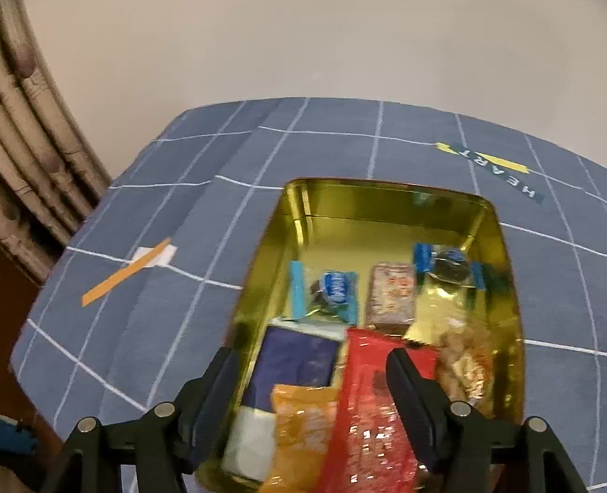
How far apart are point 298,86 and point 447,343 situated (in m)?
0.466

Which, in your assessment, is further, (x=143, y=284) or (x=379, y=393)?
(x=143, y=284)

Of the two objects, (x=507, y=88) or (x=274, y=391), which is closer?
(x=274, y=391)

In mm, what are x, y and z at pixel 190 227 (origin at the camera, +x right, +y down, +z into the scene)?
(-117, -22, 280)

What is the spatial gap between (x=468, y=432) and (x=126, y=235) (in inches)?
14.85

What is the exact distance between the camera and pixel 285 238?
0.244 m

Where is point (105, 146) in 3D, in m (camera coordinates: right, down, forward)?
(-0.622, -0.334, 0.705)

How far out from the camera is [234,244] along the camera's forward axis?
27.0cm

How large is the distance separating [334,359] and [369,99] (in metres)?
0.425

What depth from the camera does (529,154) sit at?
0.315 m

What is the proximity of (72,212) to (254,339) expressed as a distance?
36.45 inches

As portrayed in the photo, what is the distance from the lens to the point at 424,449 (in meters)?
0.059

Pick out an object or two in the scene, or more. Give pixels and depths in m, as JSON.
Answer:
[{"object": "red packet", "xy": [367, 437], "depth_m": 0.115}, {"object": "orange packet", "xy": [300, 437], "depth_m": 0.130}, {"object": "gold tin", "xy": [506, 261], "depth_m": 0.163}, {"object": "small brown box", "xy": [390, 298], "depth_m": 0.186}, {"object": "dark blue packet", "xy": [295, 358], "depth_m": 0.176}]

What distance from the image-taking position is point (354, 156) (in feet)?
1.098

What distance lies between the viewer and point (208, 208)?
29.8cm

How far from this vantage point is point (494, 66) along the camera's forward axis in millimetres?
301

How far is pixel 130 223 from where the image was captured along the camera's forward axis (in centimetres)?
32.6

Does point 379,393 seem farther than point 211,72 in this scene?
No
